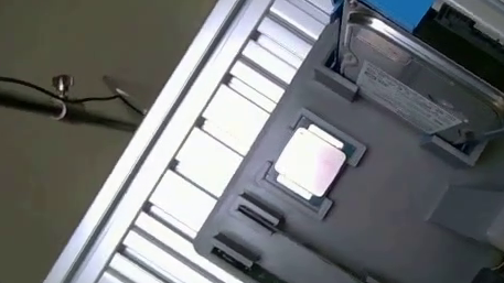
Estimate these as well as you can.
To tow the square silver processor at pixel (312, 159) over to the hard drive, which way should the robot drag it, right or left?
right
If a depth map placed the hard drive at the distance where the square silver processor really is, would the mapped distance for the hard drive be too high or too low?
too high
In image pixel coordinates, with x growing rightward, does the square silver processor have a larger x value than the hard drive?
no
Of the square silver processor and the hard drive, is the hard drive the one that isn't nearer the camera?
no
